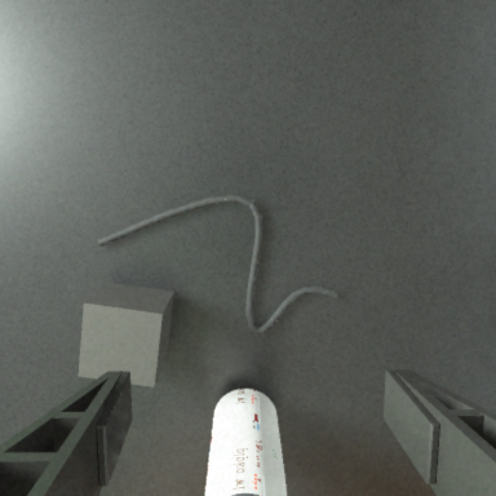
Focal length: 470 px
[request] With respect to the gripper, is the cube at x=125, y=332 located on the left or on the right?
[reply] left
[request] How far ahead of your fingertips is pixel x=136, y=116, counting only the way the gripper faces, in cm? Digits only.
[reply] 24
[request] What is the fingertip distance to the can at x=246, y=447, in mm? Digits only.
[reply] 197
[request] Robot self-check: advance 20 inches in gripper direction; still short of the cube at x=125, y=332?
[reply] No.
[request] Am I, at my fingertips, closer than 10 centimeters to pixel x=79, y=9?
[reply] No.
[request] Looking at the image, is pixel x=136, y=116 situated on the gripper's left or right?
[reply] left
